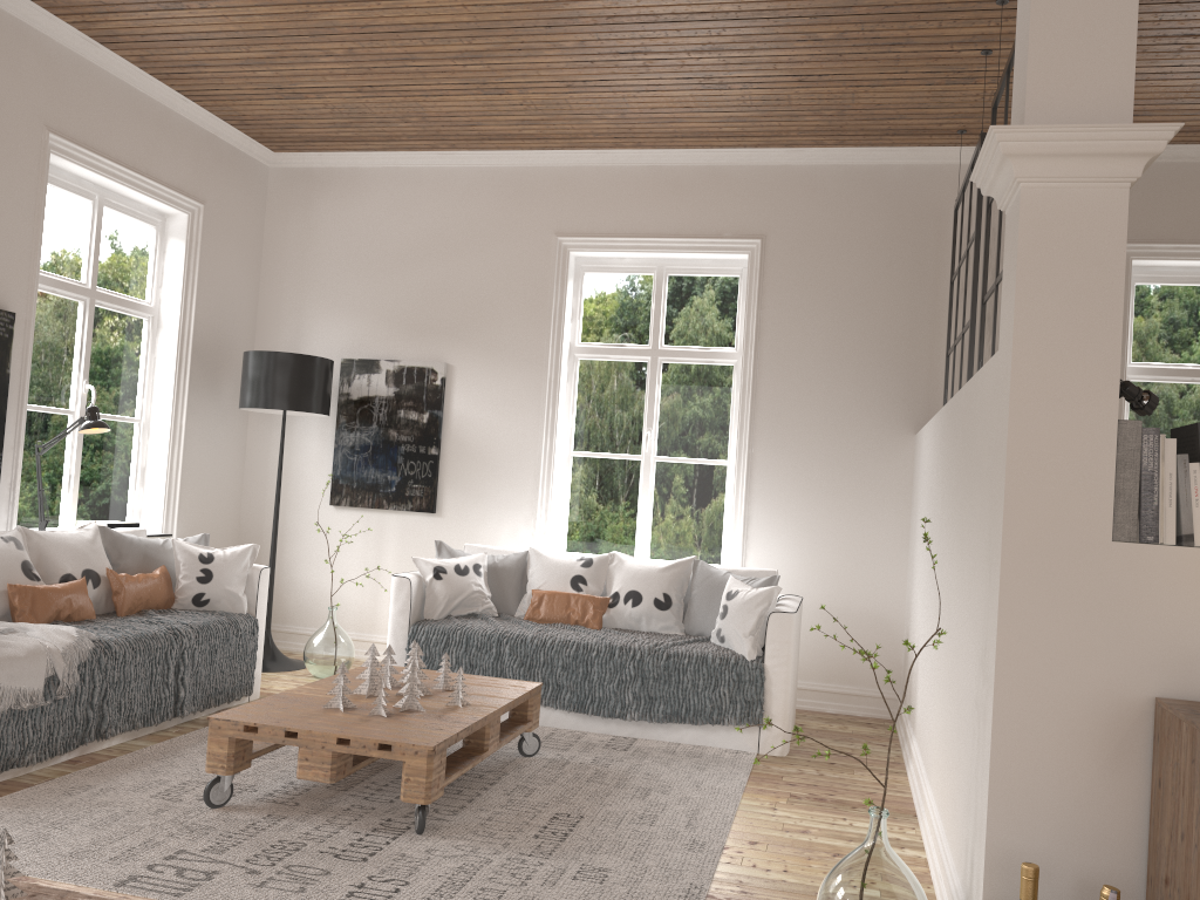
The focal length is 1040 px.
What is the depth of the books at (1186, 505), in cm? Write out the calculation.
Endpoints: (1184, 453), (1186, 545)
Actual size ≈ 21.0 cm
Apparent size = √((1186 - 1184)² + (545 - 453)²) = 92 px
Depth = focal length × actual size / apparent size = 1040 × 21.0 / 92 = 237.4 cm
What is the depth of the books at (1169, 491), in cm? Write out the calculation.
Endpoints: (1170, 438), (1170, 545)
Actual size ≈ 24.7 cm
Apparent size = 545 - 438 = 107 px
Depth = focal length × actual size / apparent size = 1040 × 24.7 / 107 = 240.1 cm
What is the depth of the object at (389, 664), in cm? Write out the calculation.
Endpoints: (386, 644), (397, 688)
Actual size ≈ 17.5 cm
Apparent size = √((397 - 386)² + (688 - 644)²) = 45 px
Depth = focal length × actual size / apparent size = 1040 × 17.5 / 45 = 404.4 cm
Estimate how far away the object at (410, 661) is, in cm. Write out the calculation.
Endpoints: (415, 640), (400, 687)
Actual size ≈ 19.2 cm
Apparent size = √((415 - 400)² + (687 - 640)²) = 49 px
Depth = focal length × actual size / apparent size = 1040 × 19.2 / 49 = 407.5 cm
